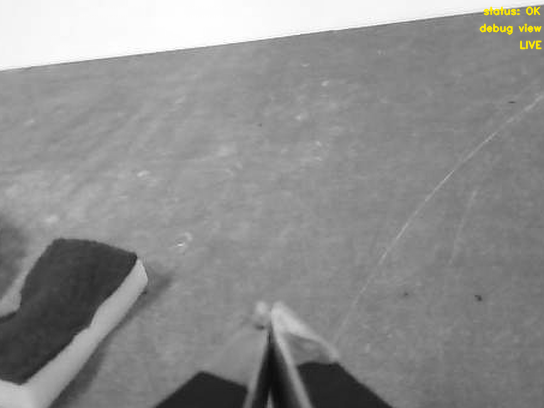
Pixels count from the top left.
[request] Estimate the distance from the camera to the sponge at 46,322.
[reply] The sponge at 46,322 lies at roughly 284 millimetres from the camera.
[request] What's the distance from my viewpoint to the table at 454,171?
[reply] The table at 454,171 is at a depth of 395 millimetres.
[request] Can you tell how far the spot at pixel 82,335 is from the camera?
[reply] The spot at pixel 82,335 has a depth from the camera of 288 millimetres.
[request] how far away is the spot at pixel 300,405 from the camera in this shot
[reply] In camera coordinates, the spot at pixel 300,405 has a depth of 87 millimetres.
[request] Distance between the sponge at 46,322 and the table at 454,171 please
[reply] In the real scene, the sponge at 46,322 and the table at 454,171 are separated by 288 millimetres, point to point.
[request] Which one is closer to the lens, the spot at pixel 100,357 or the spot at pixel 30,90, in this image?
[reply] Comparing the spot at pixel 100,357 with the spot at pixel 30,90, the nearer to the camera is the spot at pixel 100,357.
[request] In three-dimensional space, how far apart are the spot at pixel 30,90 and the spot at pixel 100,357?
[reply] The distance separating the spot at pixel 30,90 and the spot at pixel 100,357 is roughly 563 millimetres.
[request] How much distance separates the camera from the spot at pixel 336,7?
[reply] From where the picture was taken, the spot at pixel 336,7 is about 739 millimetres away.
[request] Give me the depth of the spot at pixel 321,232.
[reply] Relative to the camera, the spot at pixel 321,232 sits at a depth of 362 millimetres.
